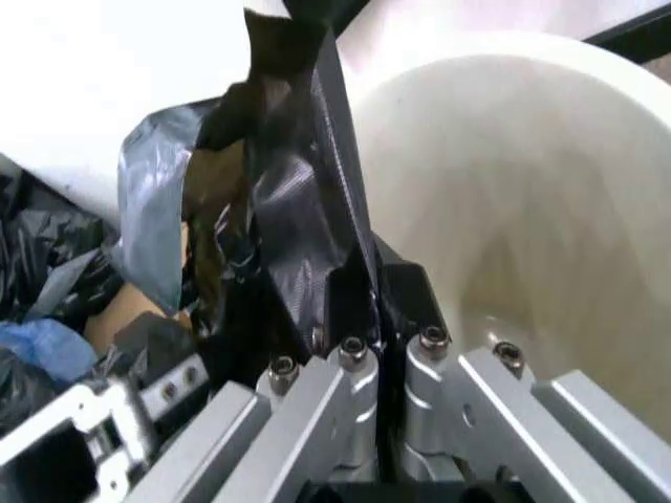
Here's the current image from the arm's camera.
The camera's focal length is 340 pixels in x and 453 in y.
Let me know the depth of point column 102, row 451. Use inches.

5.4 inches.

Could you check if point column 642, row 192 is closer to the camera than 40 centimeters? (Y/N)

Y.

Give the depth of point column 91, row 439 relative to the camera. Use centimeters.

13.7 centimeters.

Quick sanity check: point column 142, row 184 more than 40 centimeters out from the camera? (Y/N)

N.

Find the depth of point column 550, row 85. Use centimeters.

18.6 centimeters.

